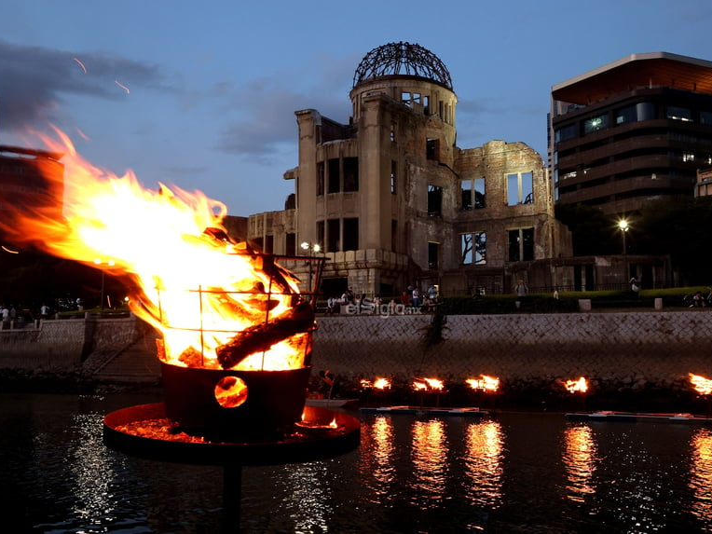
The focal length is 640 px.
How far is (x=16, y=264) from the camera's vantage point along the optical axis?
191ft

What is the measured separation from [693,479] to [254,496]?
10.2 metres

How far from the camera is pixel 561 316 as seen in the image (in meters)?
31.0

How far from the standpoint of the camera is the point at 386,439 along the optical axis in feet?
67.4

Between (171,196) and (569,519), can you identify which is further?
(569,519)

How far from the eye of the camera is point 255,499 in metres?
13.6

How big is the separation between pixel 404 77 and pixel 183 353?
186 ft

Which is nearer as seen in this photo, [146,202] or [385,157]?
[146,202]

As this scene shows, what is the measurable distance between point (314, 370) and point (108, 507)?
23251 mm

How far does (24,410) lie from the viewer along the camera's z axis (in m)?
30.3

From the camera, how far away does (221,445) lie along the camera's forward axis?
5937 mm

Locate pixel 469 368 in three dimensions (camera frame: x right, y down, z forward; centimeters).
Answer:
(564, 506, 3207)

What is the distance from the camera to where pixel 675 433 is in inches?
835

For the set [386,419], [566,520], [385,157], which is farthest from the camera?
[385,157]

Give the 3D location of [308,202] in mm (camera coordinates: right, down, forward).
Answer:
(-3937, -5378, 53556)

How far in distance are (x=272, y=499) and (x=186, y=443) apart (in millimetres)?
8300

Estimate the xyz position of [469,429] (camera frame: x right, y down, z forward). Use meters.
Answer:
(3.98, 5.70, 22.63)

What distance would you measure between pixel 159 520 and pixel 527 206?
50.6 meters

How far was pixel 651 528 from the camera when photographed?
11.7 metres

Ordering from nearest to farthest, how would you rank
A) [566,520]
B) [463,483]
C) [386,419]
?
[566,520], [463,483], [386,419]

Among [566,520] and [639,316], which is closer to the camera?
[566,520]

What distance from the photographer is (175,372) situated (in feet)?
22.0

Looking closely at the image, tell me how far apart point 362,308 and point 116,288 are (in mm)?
33024
